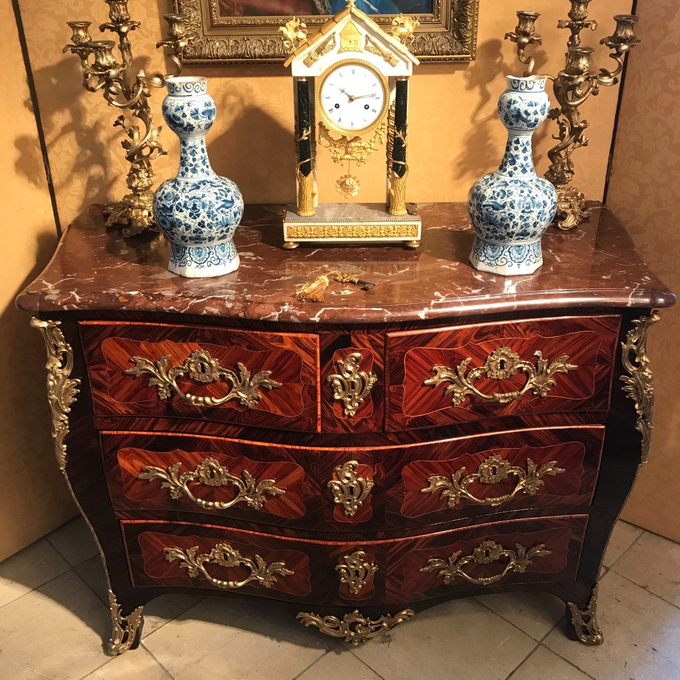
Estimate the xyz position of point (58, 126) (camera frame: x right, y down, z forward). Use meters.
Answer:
(-0.82, -0.62, 1.93)

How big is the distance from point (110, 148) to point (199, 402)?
92 centimetres

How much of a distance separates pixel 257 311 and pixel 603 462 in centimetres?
92

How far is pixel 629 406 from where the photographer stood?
5.03 ft

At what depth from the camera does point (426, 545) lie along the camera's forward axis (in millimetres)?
1676

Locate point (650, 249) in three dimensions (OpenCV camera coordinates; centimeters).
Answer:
(92, -27, 196)

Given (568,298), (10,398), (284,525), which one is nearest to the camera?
(568,298)

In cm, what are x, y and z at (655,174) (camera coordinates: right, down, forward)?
(90, -47, 188)

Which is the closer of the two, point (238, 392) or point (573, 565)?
point (238, 392)

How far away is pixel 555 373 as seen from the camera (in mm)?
1495

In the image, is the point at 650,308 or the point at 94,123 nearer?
the point at 650,308

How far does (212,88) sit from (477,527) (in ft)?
4.61

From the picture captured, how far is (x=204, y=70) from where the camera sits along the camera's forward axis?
1855 mm

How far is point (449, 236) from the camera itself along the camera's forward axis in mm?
1742

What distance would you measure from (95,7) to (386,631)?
1.88 m

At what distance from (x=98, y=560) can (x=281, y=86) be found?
63.5 inches

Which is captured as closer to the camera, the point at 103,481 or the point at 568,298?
the point at 568,298

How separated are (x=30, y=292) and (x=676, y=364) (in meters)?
1.81

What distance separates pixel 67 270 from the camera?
1.54 metres

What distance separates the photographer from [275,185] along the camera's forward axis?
2.01 metres

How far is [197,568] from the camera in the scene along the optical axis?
176cm

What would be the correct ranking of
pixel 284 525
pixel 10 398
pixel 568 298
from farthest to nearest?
pixel 10 398 → pixel 284 525 → pixel 568 298

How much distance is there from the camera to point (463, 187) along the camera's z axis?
2.00 m
